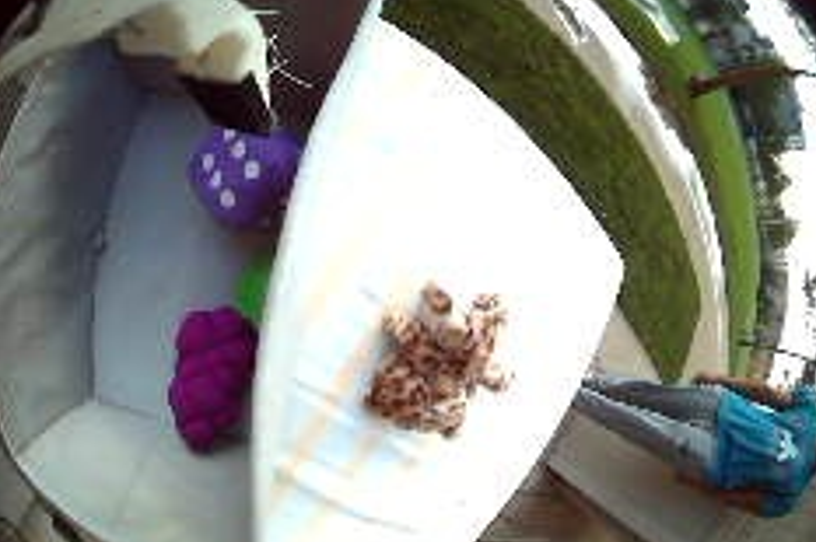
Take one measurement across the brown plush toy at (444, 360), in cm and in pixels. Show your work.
Physical size ~ 9.5 cm
Endpoints: (396, 351), (502, 371)
Apparent size = sqrt((502 - 396)**2 + (371 - 351)**2) = 108 px
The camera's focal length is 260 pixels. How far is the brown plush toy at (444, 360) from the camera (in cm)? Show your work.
Depth = focal length * physical size / apparent size = 260 * 9.5 / 108 = 22.9 cm
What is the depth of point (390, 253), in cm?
25.5
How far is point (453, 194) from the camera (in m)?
0.27
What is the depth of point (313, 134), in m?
0.08
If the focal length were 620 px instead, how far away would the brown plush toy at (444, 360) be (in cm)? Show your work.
Depth = focal length * physical size / apparent size = 620 * 9.5 / 108 = 54.5 cm
